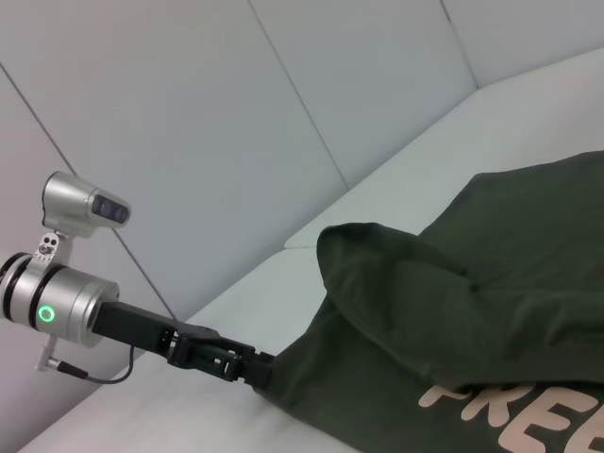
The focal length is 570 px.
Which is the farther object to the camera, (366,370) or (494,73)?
(494,73)

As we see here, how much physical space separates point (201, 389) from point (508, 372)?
34.2 centimetres

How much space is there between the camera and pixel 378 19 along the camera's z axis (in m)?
1.09

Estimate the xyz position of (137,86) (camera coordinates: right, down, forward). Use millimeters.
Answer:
(-249, -207, 842)

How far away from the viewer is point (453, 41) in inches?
46.65

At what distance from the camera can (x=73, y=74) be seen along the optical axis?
79.5 cm

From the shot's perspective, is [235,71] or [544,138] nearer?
[544,138]

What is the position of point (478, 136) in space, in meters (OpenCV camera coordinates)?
(0.273, -0.146, 0.916)

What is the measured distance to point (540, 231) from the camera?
1.715 feet

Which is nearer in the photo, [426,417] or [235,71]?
[426,417]

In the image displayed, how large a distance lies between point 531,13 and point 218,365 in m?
0.89

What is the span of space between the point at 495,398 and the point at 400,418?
6.6 centimetres

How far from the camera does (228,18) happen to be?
0.92 meters

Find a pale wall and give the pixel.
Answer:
[283,112]

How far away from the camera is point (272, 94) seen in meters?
0.96

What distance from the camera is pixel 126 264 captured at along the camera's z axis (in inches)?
32.66

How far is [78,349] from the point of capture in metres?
0.79

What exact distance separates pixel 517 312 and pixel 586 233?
108mm
